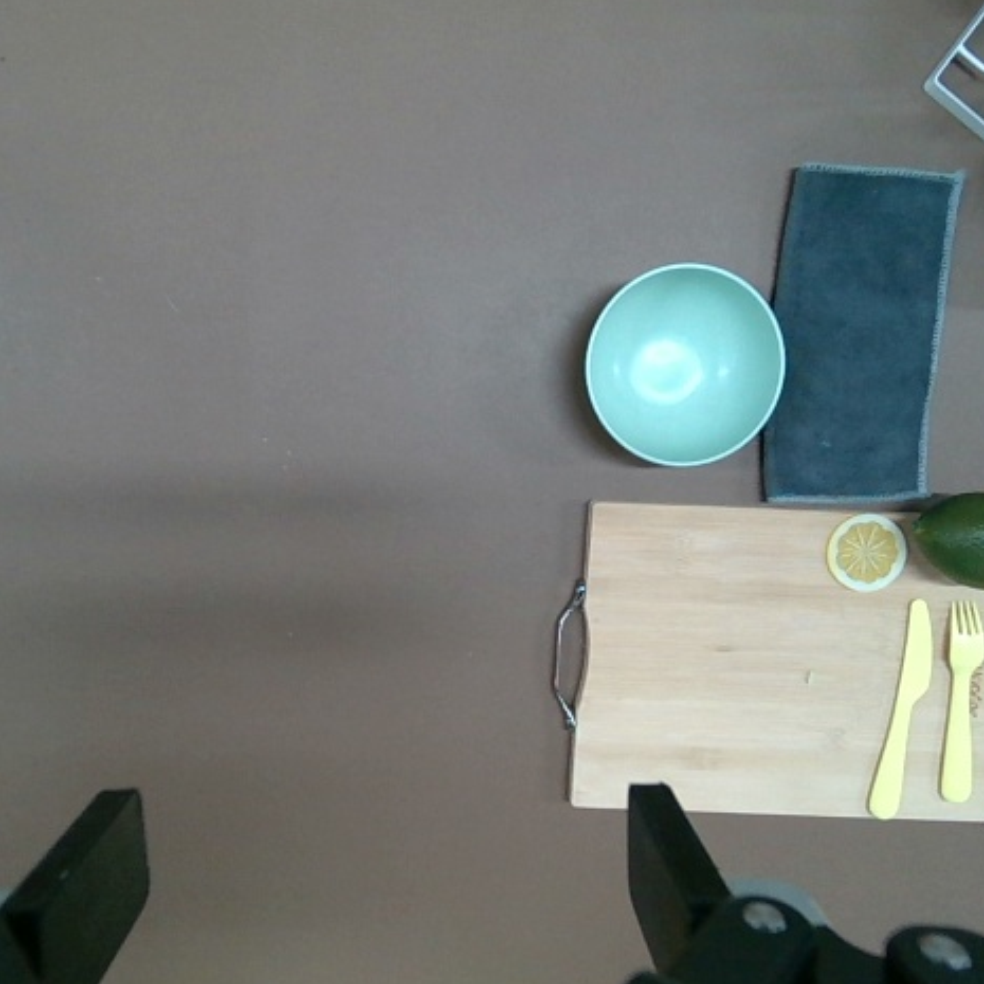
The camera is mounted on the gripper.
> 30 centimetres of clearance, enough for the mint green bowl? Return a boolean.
True
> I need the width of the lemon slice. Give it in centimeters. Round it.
6 centimetres.
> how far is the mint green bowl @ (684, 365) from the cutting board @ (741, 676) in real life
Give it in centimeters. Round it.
24 centimetres.
